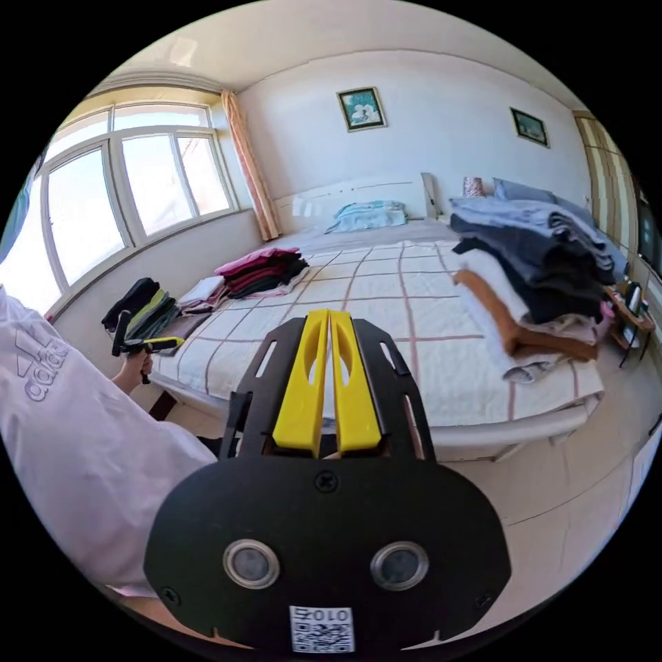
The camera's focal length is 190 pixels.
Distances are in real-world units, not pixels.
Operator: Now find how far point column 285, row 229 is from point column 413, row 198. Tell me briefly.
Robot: I'd say 1.68 metres.
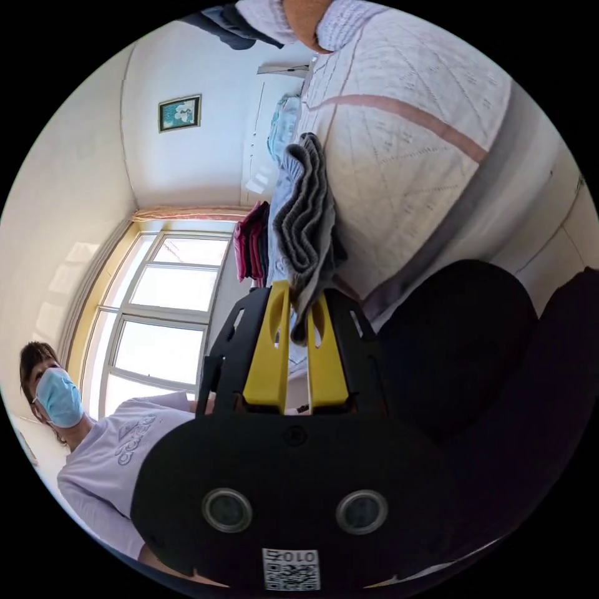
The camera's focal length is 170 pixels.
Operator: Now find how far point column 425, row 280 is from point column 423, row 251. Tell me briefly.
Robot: I'd say 0.04 metres.
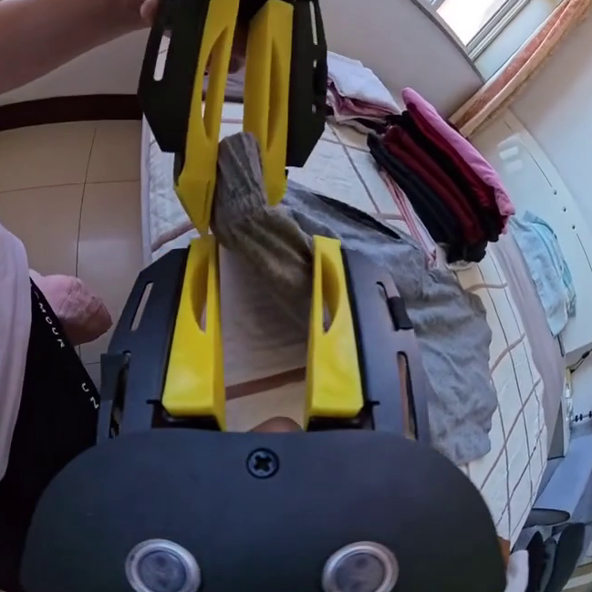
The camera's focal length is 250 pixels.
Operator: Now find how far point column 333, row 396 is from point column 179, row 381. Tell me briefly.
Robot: I'd say 0.04 metres.
